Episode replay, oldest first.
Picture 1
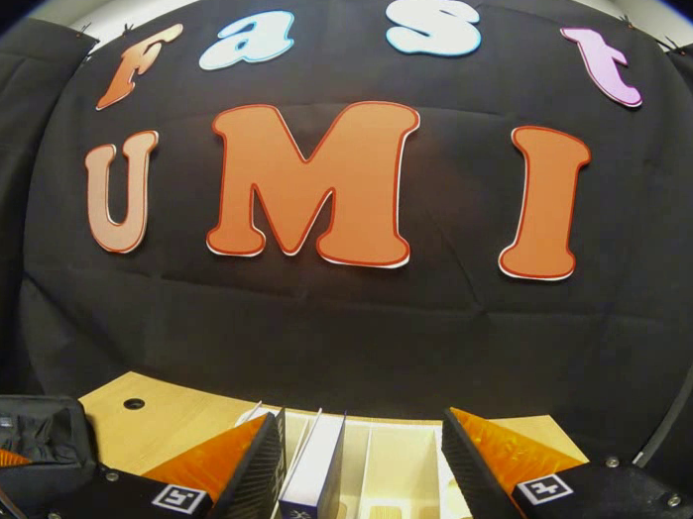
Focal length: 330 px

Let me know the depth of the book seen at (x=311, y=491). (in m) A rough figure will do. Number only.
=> 0.15
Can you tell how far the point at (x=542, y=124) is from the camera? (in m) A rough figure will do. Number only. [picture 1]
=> 0.40
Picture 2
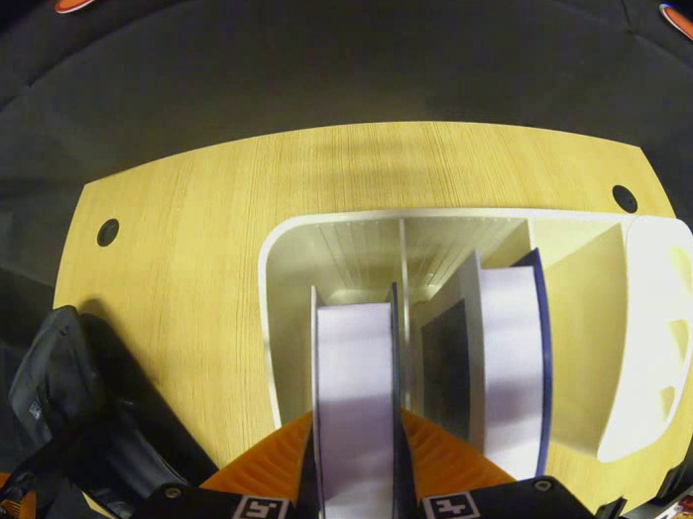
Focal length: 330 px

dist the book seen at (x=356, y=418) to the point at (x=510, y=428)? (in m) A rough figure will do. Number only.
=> 0.07
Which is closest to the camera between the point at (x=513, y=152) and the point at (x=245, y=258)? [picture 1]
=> point at (x=513, y=152)
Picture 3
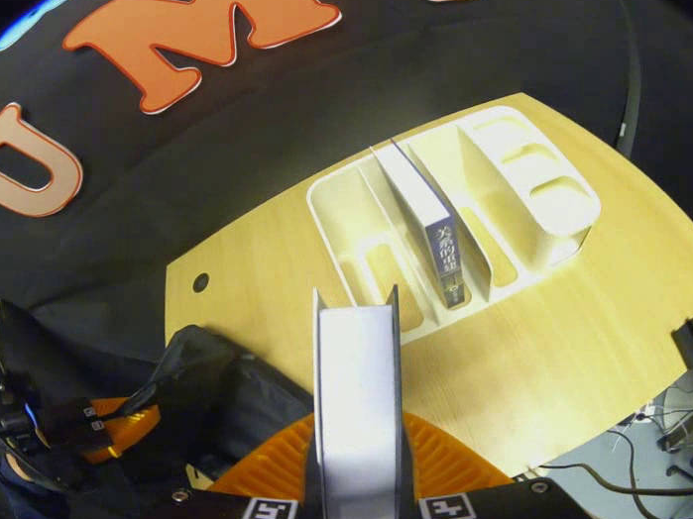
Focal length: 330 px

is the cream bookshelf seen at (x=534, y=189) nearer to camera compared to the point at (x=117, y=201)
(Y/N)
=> Y
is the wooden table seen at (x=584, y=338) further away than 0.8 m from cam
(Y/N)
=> N
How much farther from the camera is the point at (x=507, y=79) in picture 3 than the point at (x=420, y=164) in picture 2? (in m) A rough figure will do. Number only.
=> 0.14
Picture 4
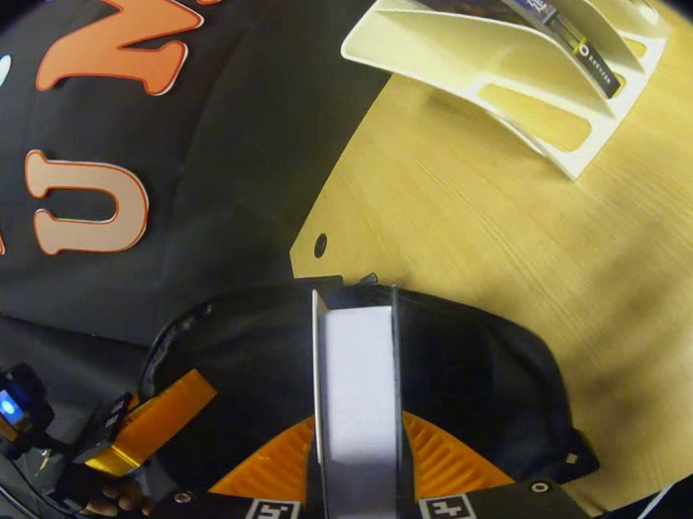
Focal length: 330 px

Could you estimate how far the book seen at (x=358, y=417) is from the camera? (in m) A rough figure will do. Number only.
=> 0.11
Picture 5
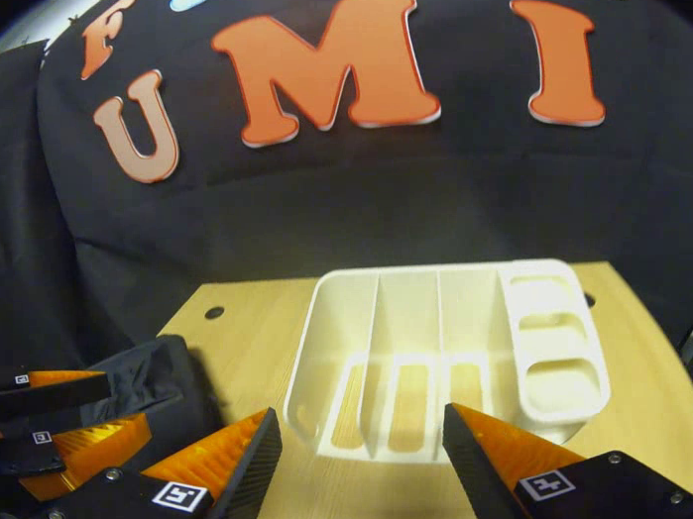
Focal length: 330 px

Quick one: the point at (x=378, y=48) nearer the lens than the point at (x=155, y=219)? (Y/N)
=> Y
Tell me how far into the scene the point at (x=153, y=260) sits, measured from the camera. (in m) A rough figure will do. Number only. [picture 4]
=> 0.65
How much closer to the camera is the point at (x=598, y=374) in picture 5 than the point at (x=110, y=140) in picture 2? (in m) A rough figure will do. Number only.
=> 0.14
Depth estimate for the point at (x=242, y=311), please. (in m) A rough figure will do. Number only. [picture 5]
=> 0.71
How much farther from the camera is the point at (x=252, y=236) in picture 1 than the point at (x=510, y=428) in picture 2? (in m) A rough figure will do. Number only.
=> 0.41
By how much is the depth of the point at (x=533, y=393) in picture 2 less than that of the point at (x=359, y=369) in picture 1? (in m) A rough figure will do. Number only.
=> 0.43
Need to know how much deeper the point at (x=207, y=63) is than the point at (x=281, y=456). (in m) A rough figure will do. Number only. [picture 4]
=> 0.30
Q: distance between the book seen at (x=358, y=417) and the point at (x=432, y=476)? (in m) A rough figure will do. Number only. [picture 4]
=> 0.04
